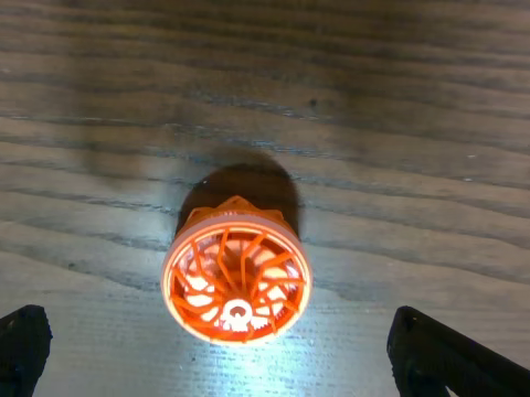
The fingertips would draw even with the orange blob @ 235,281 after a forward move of 1 inch.
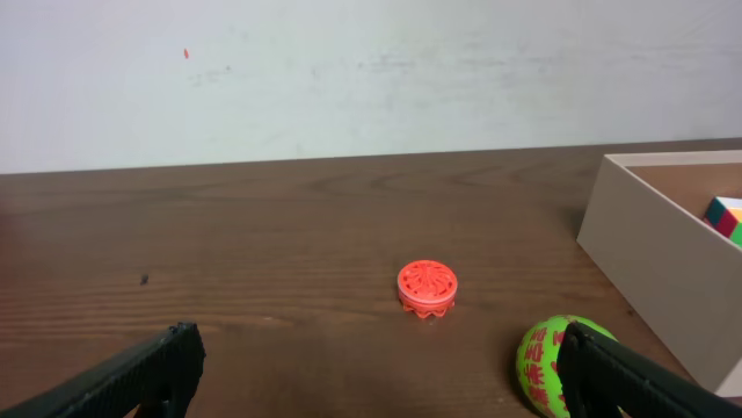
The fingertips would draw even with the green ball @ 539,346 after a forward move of 4 inches.
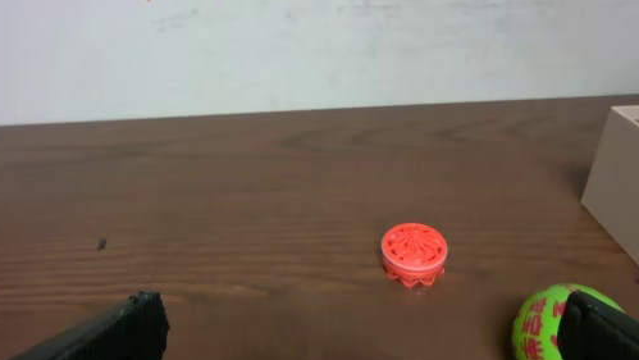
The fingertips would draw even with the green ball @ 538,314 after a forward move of 4 inches.
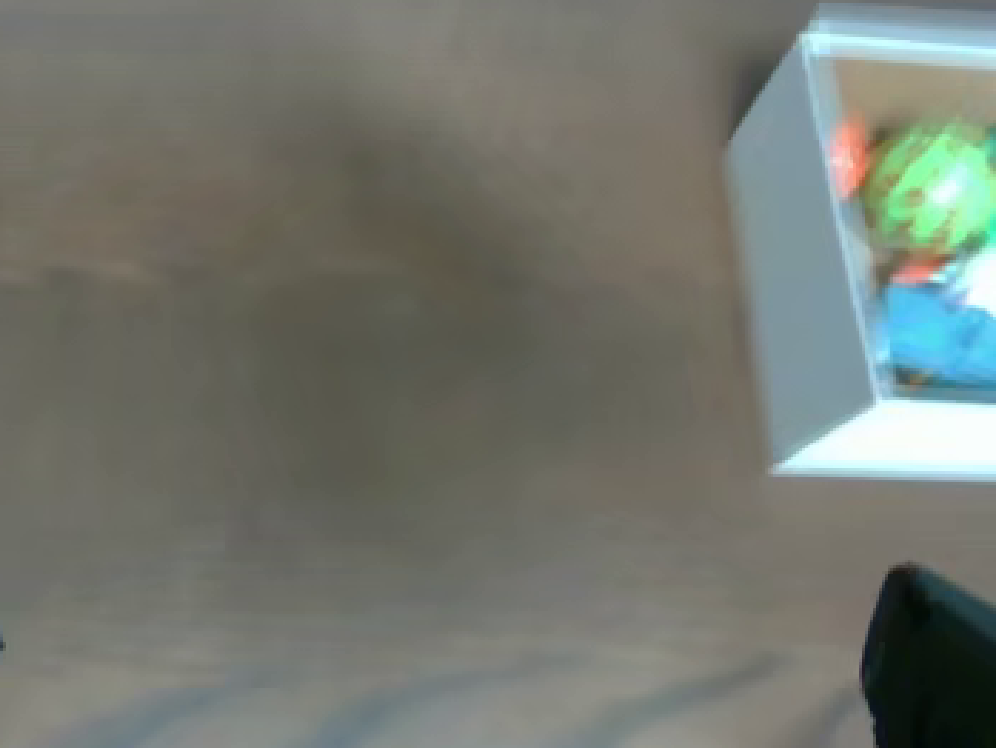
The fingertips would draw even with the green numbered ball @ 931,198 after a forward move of 14 inches.
